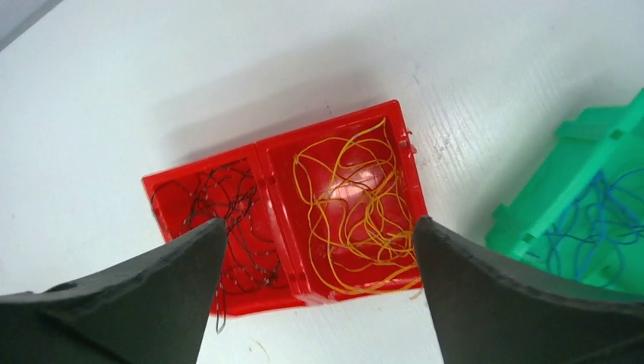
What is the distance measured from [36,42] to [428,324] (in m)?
0.57

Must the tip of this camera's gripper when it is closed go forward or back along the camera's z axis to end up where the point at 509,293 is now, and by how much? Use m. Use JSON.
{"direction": "back", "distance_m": 0.075}

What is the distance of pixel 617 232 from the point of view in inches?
11.57

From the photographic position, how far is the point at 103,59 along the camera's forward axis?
377mm

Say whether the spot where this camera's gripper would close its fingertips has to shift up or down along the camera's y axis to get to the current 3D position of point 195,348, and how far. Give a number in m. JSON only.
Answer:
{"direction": "down", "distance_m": 0.039}

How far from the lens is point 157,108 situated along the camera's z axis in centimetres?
37.5

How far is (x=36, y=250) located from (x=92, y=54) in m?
0.29

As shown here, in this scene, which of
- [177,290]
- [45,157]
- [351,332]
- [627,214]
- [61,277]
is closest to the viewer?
[177,290]

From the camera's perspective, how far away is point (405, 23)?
11.93 inches

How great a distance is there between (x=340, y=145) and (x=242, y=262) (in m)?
0.17

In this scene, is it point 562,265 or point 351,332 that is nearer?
point 562,265

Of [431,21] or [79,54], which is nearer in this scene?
[431,21]

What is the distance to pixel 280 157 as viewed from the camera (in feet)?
0.94

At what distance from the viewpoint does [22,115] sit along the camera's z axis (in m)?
0.42

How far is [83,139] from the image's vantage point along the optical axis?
0.41 meters

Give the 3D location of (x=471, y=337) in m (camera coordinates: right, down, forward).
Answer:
(0.043, 0.044, 0.093)

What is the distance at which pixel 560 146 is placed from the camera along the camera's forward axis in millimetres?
283

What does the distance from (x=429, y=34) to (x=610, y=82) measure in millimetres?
158

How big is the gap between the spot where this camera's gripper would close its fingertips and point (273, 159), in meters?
0.14

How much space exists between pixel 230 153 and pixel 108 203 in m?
0.24

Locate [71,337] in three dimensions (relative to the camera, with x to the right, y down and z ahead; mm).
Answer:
(-45, 27, 58)

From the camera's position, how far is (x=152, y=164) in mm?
391

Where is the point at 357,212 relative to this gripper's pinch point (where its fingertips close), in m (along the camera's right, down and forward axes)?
(0.037, 0.011, 0.192)

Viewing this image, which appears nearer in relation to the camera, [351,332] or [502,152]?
[502,152]

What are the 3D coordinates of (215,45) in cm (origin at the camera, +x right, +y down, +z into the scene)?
(-11.4, -14.9, 34.6)

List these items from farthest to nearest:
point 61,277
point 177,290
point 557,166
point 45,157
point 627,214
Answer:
point 61,277
point 45,157
point 627,214
point 557,166
point 177,290

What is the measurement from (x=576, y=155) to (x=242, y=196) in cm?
30.6
